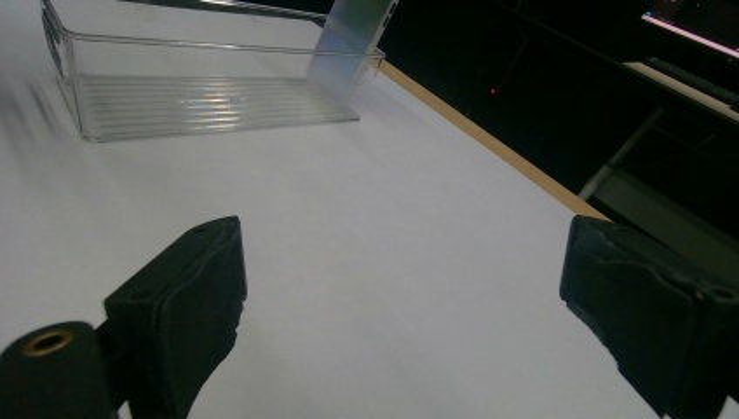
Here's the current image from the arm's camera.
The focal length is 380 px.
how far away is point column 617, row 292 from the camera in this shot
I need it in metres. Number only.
0.076
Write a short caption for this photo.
Robot gripper over a white tabletop
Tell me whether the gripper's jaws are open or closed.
Open
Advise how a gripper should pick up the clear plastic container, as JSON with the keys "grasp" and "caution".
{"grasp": "pinch one of the thin side walls at the rim", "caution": "grip gently and keep it level so the item inside doesn't fall out"}
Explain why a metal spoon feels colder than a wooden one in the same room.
Metal conducts heat away from your hand faster than wood does, so it feels colder even at the same temperature.
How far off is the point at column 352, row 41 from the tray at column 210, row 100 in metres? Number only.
0.154
